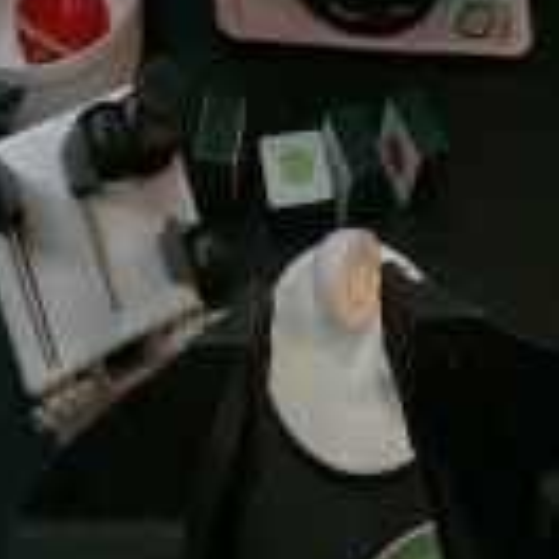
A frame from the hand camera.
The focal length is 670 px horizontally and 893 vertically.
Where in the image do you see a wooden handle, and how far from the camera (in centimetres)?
Not in the image.

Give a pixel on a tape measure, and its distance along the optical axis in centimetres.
Not in the image.

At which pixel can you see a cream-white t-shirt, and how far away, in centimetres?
Can't see any cream-white t-shirt.

